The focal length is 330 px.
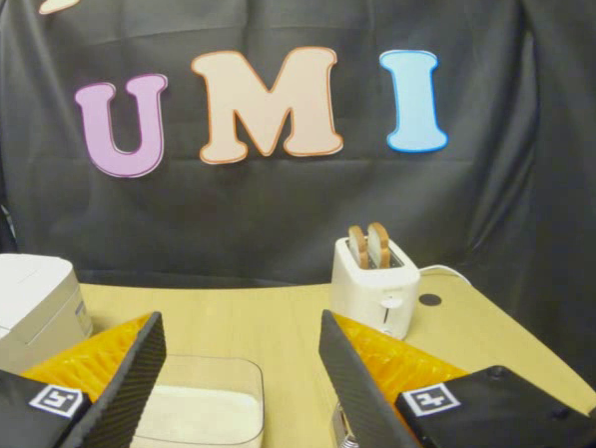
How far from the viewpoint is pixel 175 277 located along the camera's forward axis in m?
0.916

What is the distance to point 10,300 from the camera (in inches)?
12.02

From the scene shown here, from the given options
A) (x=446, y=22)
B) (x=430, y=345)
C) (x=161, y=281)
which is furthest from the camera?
(x=161, y=281)

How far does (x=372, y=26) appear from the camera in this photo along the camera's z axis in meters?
0.687

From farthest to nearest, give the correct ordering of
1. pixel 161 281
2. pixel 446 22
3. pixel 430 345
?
pixel 161 281, pixel 446 22, pixel 430 345

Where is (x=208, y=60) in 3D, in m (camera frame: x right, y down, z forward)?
(-0.214, -0.459, 0.676)

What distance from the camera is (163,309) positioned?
2.210 ft

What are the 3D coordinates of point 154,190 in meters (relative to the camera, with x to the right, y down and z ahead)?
(-0.395, -0.100, 0.815)

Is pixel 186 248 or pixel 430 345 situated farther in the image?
pixel 186 248

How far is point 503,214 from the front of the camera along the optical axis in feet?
2.775

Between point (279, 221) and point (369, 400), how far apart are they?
2.604ft

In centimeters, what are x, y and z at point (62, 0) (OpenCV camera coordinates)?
(-69.6, -76.2, 53.6)

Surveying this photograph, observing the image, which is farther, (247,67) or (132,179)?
(132,179)

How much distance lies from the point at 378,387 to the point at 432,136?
0.832 meters

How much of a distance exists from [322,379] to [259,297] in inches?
12.54

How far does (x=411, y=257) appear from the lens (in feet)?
2.882

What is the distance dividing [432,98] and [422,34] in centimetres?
21.0

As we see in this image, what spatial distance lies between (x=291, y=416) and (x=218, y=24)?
95.6 centimetres

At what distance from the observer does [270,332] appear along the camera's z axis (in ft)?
2.057

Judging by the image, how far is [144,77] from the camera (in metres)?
0.684

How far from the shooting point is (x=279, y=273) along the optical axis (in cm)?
93.1

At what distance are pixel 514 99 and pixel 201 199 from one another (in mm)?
974
